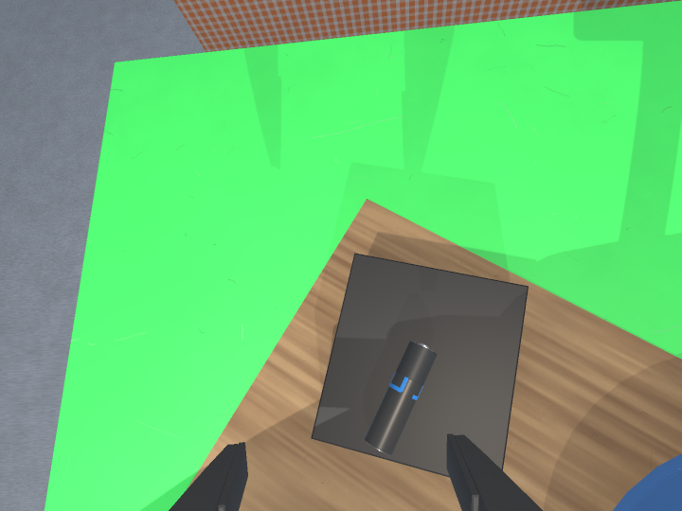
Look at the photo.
the battery at (401, 397) depth value: 20.2 centimetres
depth reading for the box at (457, 377): 21.4 centimetres
the spot at (104, 25)-the spot at (237, 157) closer to camera: the spot at (237, 157)
camera range to the spot at (39, 25): 156.7 centimetres
the spot at (378, 40) vs the spot at (340, 432) closest: the spot at (340, 432)
the spot at (83, 15) depth (from camera): 154.8 centimetres
